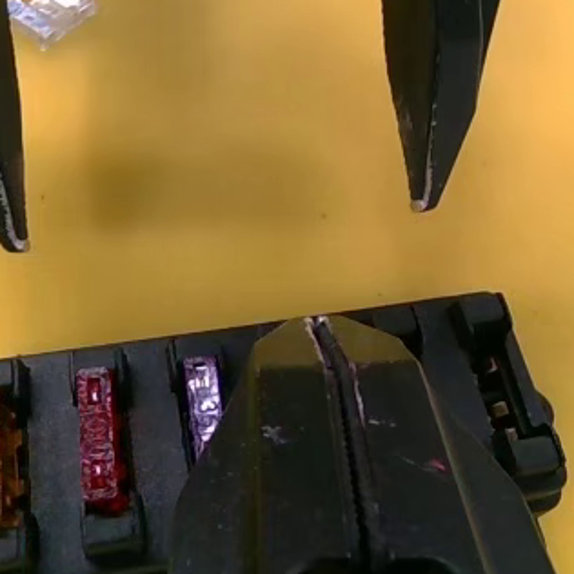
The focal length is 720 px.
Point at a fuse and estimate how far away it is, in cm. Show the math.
Pixel: (102, 455)
Edges: (98, 367), (107, 514)
Span in pixels = √((107 - 98)² + (514 - 367)²) = 147 px
True span ≈ 2.1 cm
Depth = focal length × true span / span in pixels = 720 × 2.1 / 147 = 10.3 cm
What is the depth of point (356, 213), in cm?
14.8
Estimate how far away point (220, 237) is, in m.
0.143
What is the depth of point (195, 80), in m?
0.158
